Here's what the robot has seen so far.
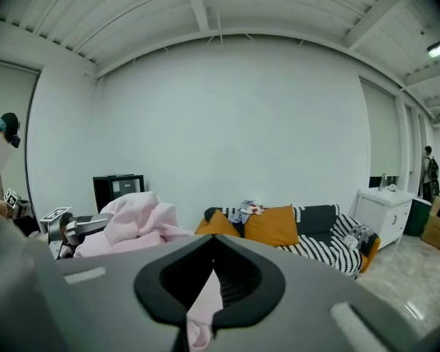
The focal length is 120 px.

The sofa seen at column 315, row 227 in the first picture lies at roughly 1.13m from the camera.
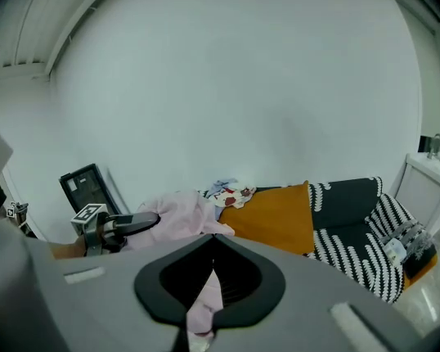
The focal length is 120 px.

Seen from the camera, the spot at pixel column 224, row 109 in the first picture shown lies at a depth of 1.22m.
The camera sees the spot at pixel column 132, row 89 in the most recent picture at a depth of 0.63m.
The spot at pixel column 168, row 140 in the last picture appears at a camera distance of 0.73m.
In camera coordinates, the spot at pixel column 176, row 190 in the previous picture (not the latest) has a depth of 1.36m.
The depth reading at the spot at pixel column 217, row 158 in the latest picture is 0.72m.
